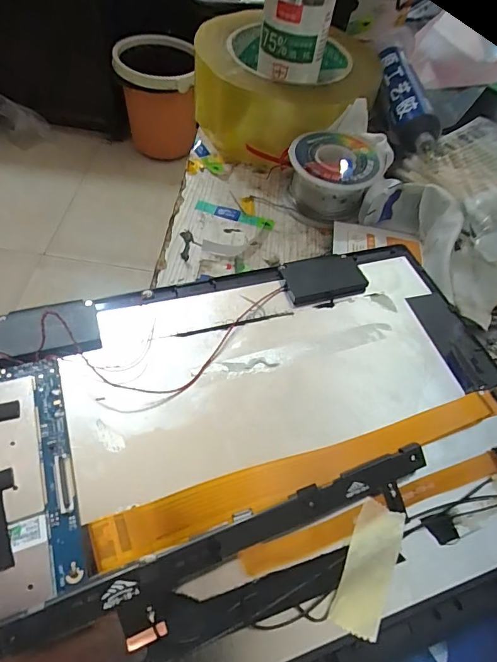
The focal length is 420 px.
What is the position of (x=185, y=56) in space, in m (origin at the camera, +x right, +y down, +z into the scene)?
(-0.225, -0.985, 1.504)

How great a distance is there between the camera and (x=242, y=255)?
23.4cm

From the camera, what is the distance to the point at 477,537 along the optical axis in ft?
0.476

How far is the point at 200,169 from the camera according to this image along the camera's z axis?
0.892 feet

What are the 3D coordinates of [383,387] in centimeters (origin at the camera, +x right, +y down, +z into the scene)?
(5.7, 2.4, 17.7)

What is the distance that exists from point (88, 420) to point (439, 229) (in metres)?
0.202

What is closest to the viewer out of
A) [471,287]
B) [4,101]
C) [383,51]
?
[471,287]

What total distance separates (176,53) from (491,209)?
1613 millimetres

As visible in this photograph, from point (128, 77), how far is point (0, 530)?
1425 millimetres

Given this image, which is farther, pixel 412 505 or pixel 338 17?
pixel 338 17

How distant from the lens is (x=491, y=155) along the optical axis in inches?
9.70

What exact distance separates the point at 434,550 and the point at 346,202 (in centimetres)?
18.3

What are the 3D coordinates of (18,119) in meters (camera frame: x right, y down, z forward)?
(-0.730, -0.672, 1.331)

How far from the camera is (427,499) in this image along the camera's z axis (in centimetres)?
15.0

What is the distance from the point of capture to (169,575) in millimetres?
122

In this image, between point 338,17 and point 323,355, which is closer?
point 323,355

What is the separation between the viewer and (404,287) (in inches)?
8.39

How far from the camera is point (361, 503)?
142mm

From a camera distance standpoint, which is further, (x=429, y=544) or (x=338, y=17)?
(x=338, y=17)

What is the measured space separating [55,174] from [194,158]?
1362 mm

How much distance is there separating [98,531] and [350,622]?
8.3 centimetres

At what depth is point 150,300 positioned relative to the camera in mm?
192

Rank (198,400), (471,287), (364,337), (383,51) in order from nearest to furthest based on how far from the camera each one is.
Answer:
(198,400)
(364,337)
(471,287)
(383,51)
